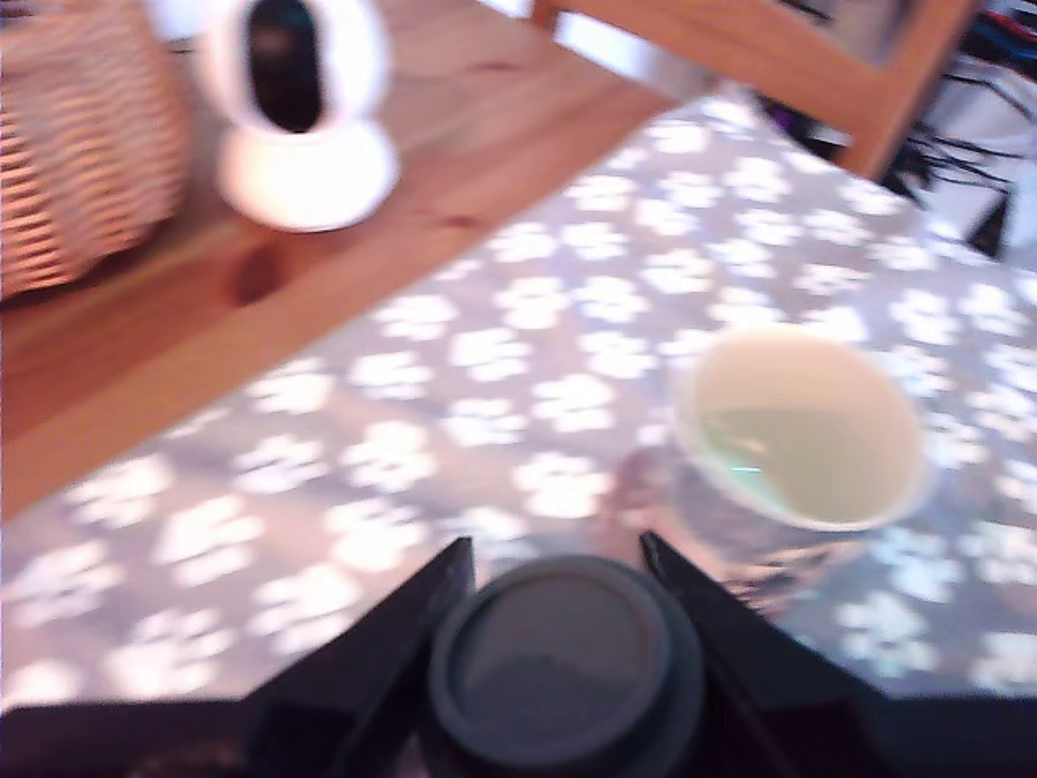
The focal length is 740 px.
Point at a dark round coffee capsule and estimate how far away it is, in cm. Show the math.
Pixel: (563, 660)
Edge pixels: (428, 666), (702, 666)
Size in the image = 702 - 428 = 274 px
Real size ≈ 3.2 cm
Distance = focal length × real size / size in the image = 740 × 3.2 / 274 = 8.6 cm
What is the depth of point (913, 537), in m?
0.306
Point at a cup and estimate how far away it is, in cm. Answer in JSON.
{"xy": [801, 427], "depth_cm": 28.5}
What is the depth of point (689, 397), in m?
0.256
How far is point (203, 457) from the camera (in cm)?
29.6
